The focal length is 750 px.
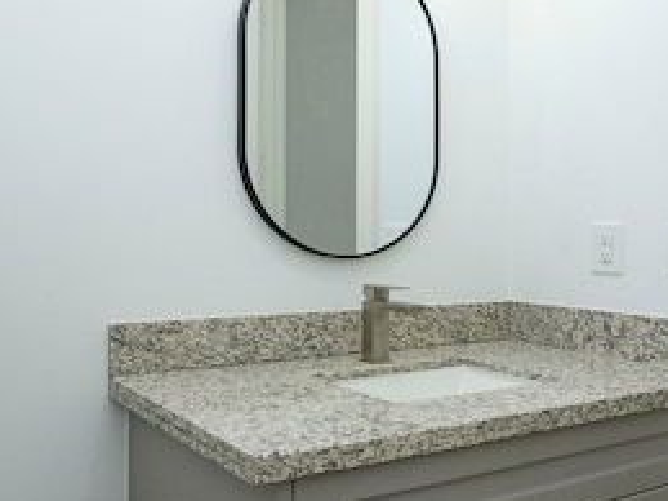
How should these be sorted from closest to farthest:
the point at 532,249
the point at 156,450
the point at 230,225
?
1. the point at 156,450
2. the point at 230,225
3. the point at 532,249

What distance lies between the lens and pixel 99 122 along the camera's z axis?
1.42 meters

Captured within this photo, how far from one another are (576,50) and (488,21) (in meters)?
0.26

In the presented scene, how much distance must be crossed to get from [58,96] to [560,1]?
121cm

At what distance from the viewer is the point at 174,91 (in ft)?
4.93

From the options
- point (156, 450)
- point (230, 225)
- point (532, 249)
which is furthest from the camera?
point (532, 249)

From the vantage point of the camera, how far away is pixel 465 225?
192 centimetres

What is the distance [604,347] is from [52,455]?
47.0 inches

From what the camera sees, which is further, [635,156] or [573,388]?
[635,156]

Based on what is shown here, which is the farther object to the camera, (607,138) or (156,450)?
(607,138)

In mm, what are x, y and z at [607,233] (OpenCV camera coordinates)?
(627, -41, 1727)

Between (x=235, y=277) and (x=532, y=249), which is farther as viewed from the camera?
(x=532, y=249)

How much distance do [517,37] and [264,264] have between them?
0.93 meters

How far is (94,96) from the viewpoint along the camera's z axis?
55.9 inches

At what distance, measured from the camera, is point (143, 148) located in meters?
1.47

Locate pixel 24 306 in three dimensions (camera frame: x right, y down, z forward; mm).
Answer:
(-564, 99, 1363)

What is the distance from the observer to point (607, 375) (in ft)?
4.88

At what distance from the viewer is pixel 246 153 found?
157cm

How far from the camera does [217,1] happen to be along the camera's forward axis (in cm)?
155

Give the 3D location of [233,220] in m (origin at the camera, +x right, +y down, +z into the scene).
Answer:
(-0.21, -0.07, 1.58)

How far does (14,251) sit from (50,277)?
80 mm

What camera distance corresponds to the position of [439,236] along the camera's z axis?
1.88m

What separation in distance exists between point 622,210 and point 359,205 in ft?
1.95
